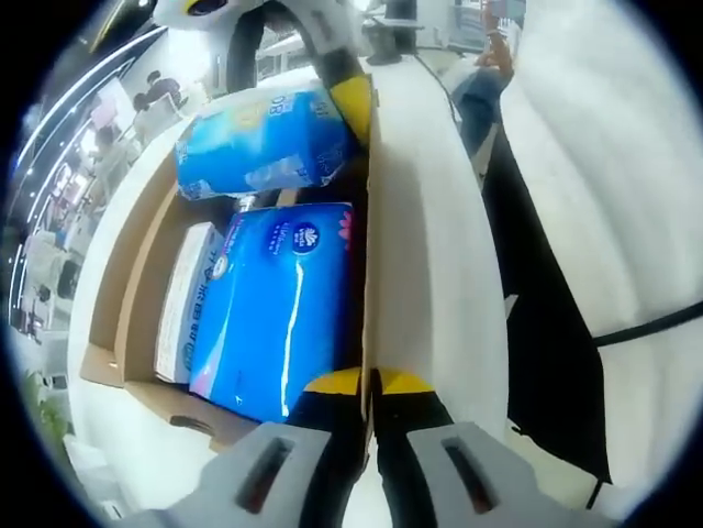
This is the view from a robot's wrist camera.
how much farther is pixel [475, 226] compared to pixel [243, 328]
I need it in m. No need to be exact. Leave out the unit. 0.07
When you look at this photo, can you tell me which of the two, pixel [264, 266] or pixel [398, 84], is positioned farther away from the camera that took it? pixel [398, 84]
Find the depth of pixel [200, 329]. I need it in m. No need to be exact. Leave out the unit. 0.12
Any idea how far pixel [456, 355] is from pixel [231, 318] (m)? No need to be exact. Leave out the unit. 0.15
Which of these two is further from the camera: pixel [231, 318], pixel [456, 355]? pixel [456, 355]
Work out how far pixel [243, 328] is from pixel [398, 84]. I need it in m. No need to be exact. Leave out the unit. 0.45
how far apart pixel [475, 226] and pixel [264, 266]
I need it in m. No need to be exact. Leave out the unit. 0.17
